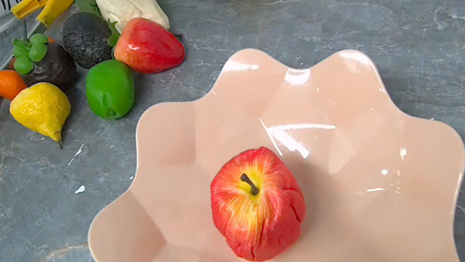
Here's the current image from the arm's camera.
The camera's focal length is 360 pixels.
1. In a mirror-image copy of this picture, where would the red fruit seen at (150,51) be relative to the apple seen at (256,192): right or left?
right
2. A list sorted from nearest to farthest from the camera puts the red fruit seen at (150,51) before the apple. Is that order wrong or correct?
wrong
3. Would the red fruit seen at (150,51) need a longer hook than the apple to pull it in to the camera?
yes
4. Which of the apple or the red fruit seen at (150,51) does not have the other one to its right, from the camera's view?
the apple
